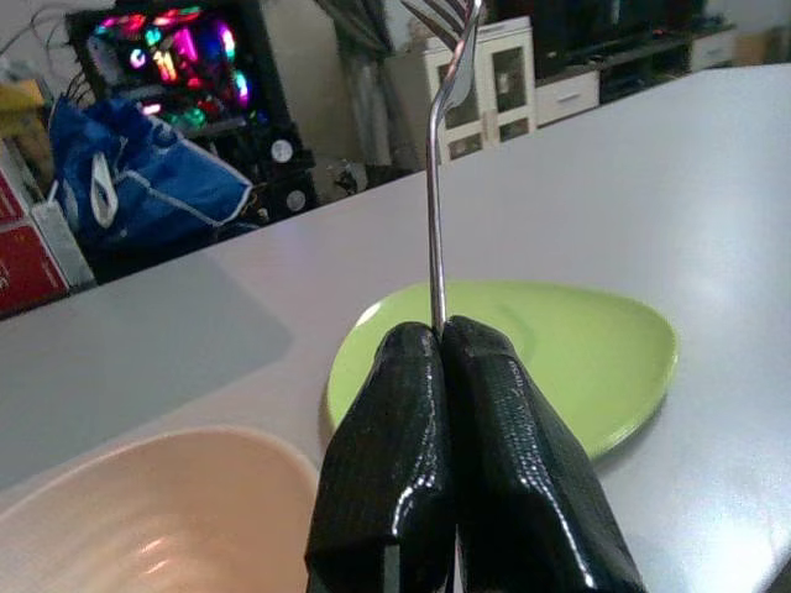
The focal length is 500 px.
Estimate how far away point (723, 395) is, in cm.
28.4
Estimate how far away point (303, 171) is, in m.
1.076
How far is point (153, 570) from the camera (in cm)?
21.9
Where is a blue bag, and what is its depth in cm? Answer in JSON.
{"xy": [139, 188], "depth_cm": 74.3}
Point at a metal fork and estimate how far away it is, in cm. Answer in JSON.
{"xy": [451, 19], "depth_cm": 12.7}
